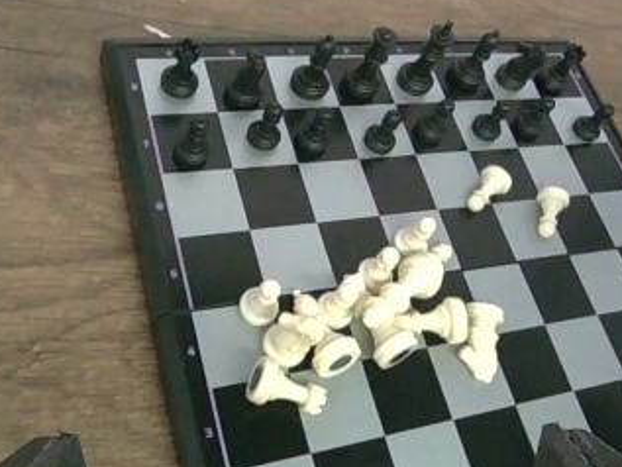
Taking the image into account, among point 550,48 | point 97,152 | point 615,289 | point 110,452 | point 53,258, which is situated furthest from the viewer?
point 550,48

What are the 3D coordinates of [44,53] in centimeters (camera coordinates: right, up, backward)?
(-12.8, 8.6, -36.5)

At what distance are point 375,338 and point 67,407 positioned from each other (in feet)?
0.40

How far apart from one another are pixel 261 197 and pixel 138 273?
0.06 m

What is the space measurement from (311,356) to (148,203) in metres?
0.09

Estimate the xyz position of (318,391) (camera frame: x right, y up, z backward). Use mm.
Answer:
(3, -60, -296)

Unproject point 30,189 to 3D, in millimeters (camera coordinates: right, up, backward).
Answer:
(-121, 19, -329)

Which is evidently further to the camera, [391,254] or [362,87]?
[362,87]

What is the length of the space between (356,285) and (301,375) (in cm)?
4.4

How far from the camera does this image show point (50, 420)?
287 mm

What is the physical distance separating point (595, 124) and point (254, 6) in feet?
0.66

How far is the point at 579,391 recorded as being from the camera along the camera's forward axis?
1.127ft

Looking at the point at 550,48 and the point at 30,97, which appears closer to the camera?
the point at 30,97

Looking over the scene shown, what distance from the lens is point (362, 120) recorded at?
38.3 centimetres

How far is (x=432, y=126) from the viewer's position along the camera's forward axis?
0.39 m

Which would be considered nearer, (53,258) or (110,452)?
(110,452)

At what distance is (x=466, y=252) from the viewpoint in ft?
1.19

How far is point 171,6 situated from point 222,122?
0.295 feet

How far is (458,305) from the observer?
32.3cm

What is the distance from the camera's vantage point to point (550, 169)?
40.7 centimetres

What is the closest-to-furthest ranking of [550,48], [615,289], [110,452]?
[110,452] → [615,289] → [550,48]

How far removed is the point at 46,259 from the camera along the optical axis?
316 millimetres

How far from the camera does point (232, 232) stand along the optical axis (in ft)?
1.08
